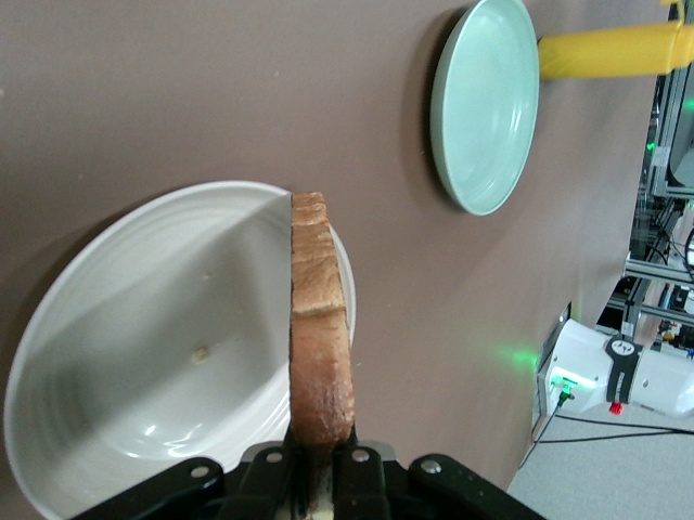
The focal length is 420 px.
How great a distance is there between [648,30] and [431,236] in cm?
29.9

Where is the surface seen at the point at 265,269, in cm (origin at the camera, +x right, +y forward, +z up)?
(-5.1, 25.3, -0.3)

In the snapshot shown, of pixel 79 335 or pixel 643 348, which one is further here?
pixel 643 348

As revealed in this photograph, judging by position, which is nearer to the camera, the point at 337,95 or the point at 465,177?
the point at 337,95

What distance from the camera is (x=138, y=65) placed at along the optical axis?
0.190 m

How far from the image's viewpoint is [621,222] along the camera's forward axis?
3.833ft

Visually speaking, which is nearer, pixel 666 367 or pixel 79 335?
pixel 79 335

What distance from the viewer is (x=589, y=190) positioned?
2.680ft

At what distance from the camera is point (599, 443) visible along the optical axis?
3.591 ft

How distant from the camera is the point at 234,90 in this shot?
227 mm

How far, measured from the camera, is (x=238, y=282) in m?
0.241

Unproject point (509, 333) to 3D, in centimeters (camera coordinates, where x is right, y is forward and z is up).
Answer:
(24.4, 64.6, -10.6)

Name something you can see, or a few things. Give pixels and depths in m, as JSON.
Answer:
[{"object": "plate", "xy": [119, 359], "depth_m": 0.205}, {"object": "slice", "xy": [318, 325], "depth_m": 0.127}]

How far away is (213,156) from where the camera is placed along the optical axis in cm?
22.6

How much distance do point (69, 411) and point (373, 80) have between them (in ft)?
0.897

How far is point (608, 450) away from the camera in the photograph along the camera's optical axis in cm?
107.9

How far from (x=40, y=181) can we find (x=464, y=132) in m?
0.332

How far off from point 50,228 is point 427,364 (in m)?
0.376
